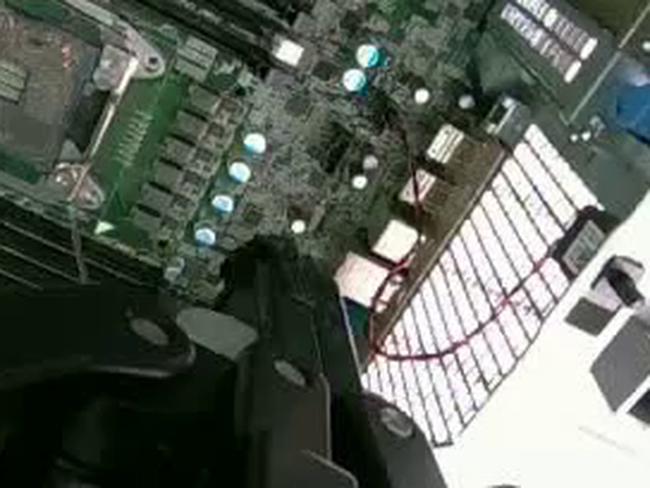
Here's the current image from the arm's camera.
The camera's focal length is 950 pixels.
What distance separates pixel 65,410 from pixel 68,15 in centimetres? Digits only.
25.3

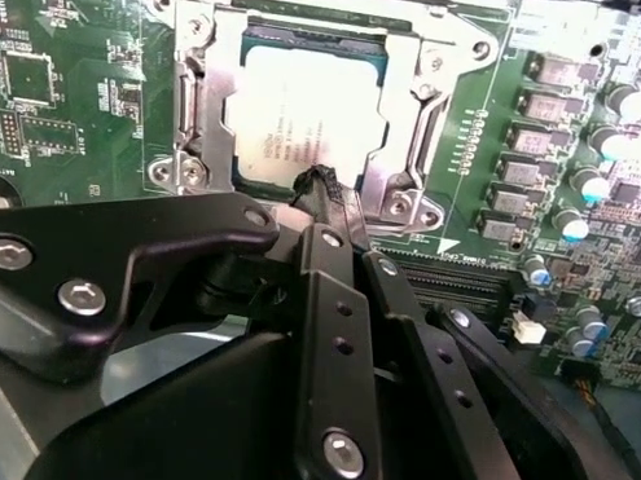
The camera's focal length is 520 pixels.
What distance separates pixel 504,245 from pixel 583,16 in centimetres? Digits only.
7.6

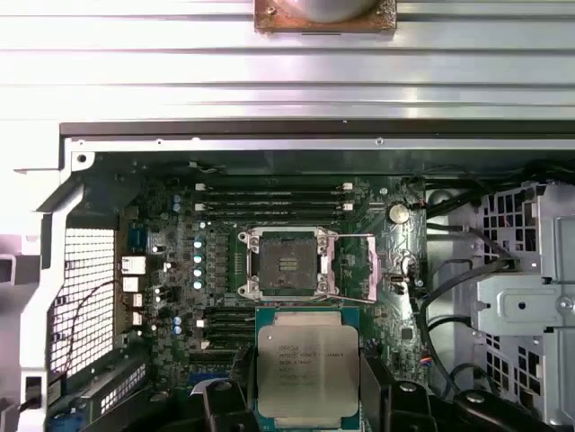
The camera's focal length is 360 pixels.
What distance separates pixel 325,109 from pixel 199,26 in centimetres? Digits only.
17.0

